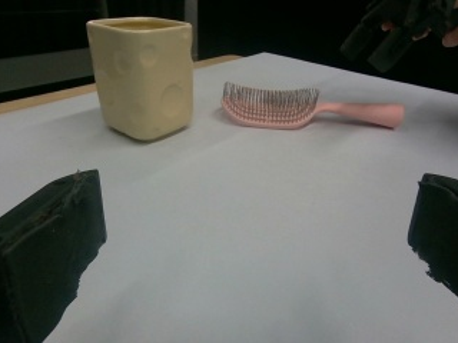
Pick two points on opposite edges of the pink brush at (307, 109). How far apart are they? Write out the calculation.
Physical size ≈ 22.2 cm
Opposite edges: (222, 103), (403, 116)
Size in the image = √((403 − 222)² + (116 − 103)²) = 181 px
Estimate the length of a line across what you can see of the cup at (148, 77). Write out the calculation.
Physical size ≈ 10.0 cm
Opposite edges: (94, 80), (193, 76)
Size in the image = √((193 − 94)² + (80 − 76)²) = 99 px
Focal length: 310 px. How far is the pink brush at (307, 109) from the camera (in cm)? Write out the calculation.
Depth = focal length × physical size ÷ size in the image = 310 × 22.2 ÷ 181 = 38.0 cm
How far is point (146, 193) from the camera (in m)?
0.254
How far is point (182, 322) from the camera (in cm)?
16.4
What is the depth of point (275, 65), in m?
0.632
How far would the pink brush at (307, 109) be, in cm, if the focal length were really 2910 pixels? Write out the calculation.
Depth = focal length × physical size ÷ size in the image = 2910 × 22.2 ÷ 181 = 356.9 cm
